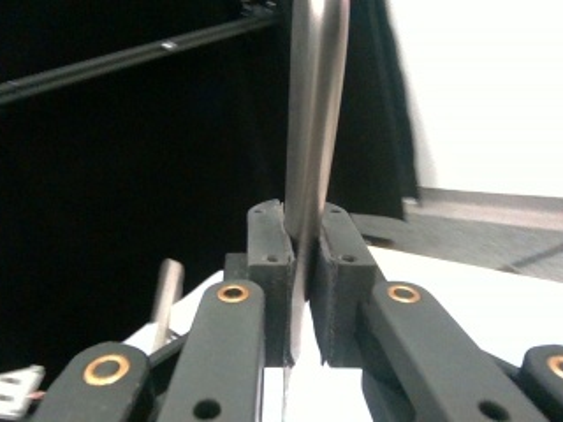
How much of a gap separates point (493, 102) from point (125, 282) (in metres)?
1.60

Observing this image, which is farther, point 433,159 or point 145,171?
point 433,159

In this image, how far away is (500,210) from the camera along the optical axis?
1779 millimetres

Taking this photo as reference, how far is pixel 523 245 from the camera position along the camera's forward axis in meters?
1.52

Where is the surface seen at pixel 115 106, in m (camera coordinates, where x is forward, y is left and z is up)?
(1.105, 0.493, 0.310)

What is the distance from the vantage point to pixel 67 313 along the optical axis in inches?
42.33

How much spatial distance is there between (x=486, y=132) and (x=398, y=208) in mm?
553

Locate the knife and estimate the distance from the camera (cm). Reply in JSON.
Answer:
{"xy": [314, 113], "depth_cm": 7.5}

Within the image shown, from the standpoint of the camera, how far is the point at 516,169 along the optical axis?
5.584ft

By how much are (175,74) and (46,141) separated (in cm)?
45.3

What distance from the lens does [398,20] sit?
172.7 centimetres

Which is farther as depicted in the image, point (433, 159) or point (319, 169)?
point (433, 159)

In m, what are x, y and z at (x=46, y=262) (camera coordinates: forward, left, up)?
(1.021, 0.651, -0.144)

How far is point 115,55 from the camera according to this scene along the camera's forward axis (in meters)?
1.07

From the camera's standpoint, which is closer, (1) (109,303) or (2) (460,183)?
(1) (109,303)

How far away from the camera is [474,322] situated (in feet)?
1.31

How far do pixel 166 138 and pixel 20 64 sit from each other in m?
0.44

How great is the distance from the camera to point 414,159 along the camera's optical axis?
1.99 m
